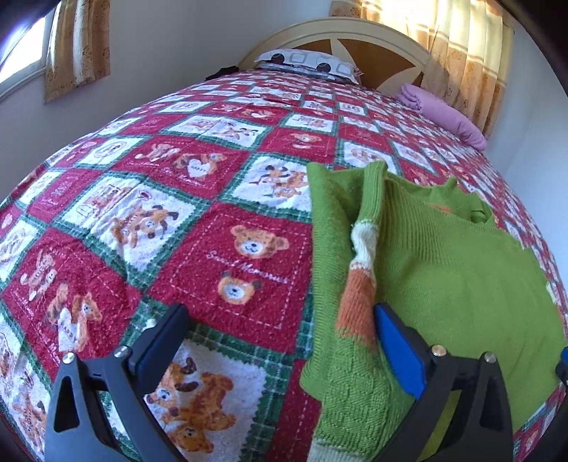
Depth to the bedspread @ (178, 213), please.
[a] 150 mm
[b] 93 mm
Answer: [a]
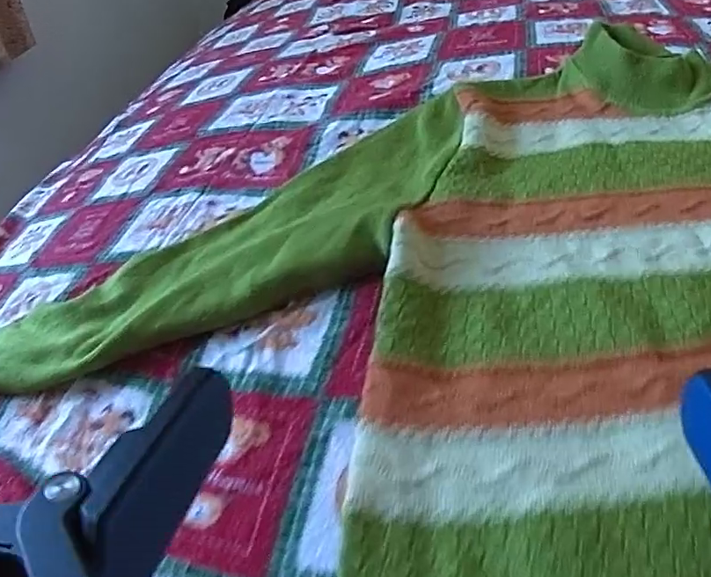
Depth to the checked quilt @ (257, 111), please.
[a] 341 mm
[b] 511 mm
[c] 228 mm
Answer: [b]
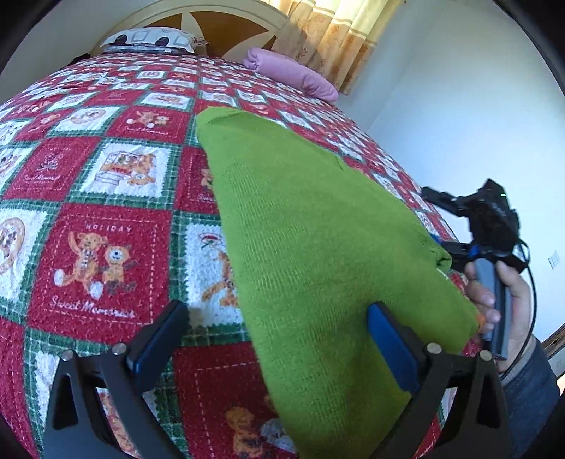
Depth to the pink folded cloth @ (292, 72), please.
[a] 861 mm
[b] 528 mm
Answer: [a]
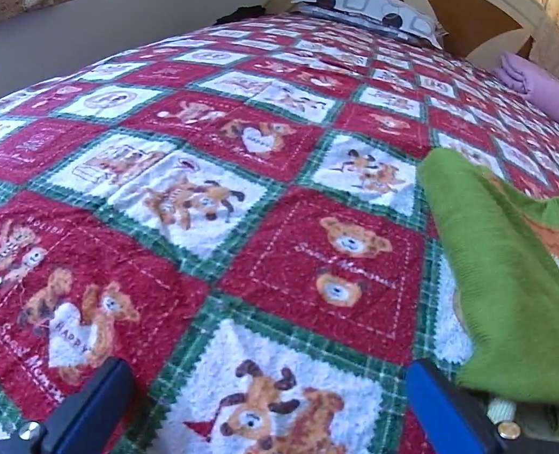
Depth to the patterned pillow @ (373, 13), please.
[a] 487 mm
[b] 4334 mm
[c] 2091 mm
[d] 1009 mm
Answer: [d]
